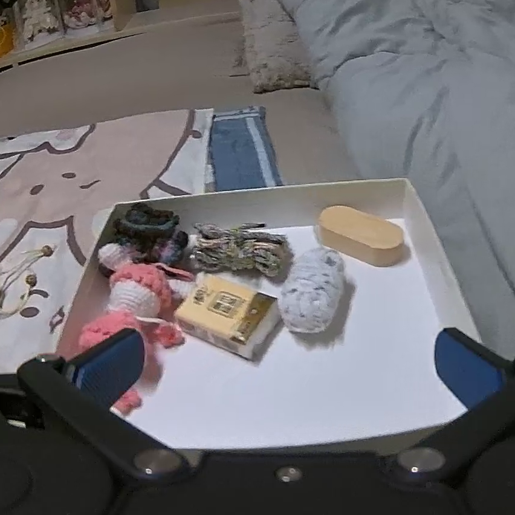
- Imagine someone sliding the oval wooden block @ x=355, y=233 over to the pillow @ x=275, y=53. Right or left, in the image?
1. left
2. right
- 1. left
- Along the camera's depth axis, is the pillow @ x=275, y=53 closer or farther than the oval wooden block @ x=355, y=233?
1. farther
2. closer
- 1. farther
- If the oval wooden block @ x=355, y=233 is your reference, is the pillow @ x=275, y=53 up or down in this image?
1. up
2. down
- 1. up
